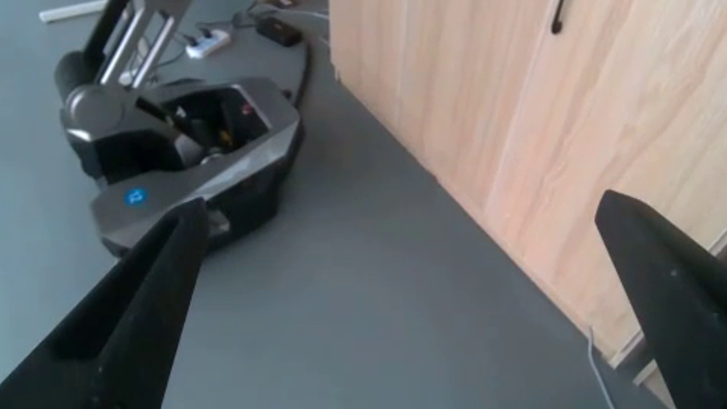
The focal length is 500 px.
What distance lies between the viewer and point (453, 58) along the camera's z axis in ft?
3.518

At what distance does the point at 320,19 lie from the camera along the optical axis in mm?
1768

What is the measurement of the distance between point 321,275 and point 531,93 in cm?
57.2

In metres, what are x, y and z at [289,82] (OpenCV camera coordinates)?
(-0.221, -0.369, 1.544)

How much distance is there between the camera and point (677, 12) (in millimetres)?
684

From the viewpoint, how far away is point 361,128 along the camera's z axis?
1.436m

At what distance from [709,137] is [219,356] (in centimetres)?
91.3

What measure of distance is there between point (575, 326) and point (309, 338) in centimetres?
56.2

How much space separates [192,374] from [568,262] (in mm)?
781

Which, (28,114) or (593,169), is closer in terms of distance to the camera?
(593,169)

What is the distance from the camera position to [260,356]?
1000 millimetres

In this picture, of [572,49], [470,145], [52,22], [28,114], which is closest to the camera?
[572,49]

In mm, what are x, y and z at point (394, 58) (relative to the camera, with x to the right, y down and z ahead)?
(79, -358, 1256)

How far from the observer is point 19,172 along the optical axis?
1347 millimetres

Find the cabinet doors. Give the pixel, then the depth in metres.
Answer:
[598, 87], 0.816 metres

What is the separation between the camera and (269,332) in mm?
1033

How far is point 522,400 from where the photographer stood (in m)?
0.957

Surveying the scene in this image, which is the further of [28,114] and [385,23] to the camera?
[28,114]
